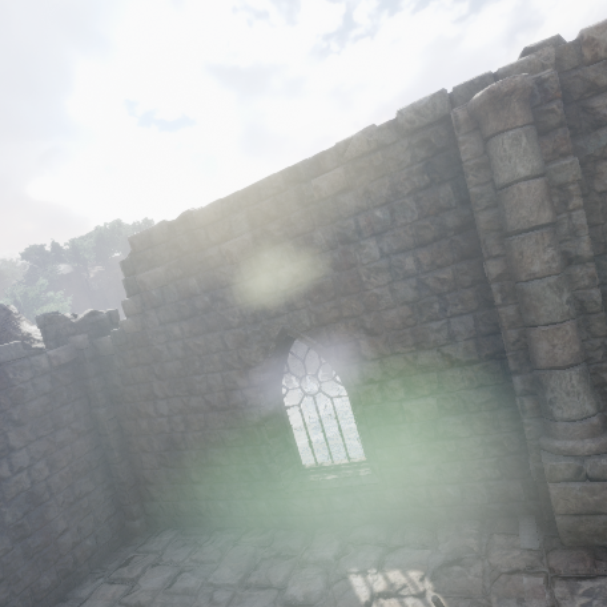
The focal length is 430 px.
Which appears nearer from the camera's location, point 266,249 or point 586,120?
point 586,120

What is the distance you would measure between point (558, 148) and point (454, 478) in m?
5.43

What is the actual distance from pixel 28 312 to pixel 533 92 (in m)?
65.6

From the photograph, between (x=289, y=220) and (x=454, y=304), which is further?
(x=289, y=220)

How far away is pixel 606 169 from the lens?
598cm

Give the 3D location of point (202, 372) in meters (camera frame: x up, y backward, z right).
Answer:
(-1.47, -8.96, -2.16)

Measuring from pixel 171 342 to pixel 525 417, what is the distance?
22.4 ft

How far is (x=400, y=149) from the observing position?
22.2ft

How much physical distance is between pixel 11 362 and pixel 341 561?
7.62m

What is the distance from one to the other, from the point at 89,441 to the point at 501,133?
33.5ft

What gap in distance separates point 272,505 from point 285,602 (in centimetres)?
220

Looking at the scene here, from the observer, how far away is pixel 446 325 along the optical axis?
23.1 ft

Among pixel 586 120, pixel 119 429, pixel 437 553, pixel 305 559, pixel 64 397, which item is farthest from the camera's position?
pixel 119 429

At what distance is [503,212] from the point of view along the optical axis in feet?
19.9

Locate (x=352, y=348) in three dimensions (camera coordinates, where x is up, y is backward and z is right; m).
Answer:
(-0.81, -7.66, 0.86)

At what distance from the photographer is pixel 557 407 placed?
20.3 feet

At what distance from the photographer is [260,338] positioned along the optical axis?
8267mm

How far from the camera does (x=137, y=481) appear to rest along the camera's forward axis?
1018cm

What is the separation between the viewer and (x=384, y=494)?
7.98m

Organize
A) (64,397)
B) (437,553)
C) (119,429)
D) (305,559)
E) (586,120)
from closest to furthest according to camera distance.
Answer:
1. (586,120)
2. (437,553)
3. (305,559)
4. (64,397)
5. (119,429)

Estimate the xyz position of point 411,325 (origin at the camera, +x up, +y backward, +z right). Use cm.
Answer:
(-38, -724, 181)

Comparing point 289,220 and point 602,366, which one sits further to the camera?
point 289,220

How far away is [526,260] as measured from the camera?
5992mm
